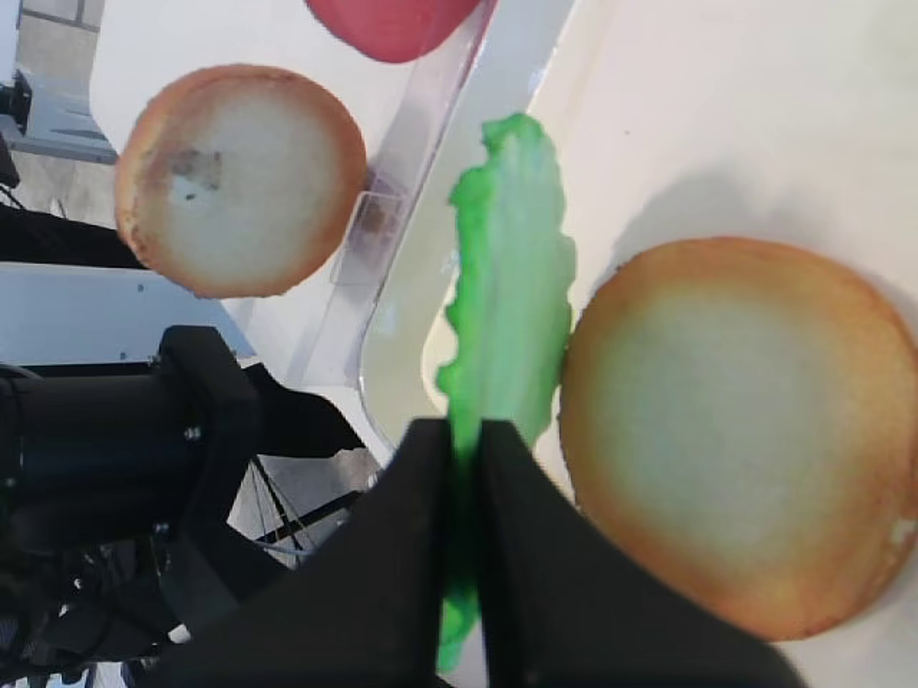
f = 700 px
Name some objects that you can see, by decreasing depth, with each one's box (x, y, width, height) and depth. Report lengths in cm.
- brown bread bun: [116, 64, 250, 234]; 26.1 cm
- white plastic tray: [363, 0, 555, 688]; 18.0 cm
- brown bread bun: [559, 238, 359, 403]; 17.3 cm

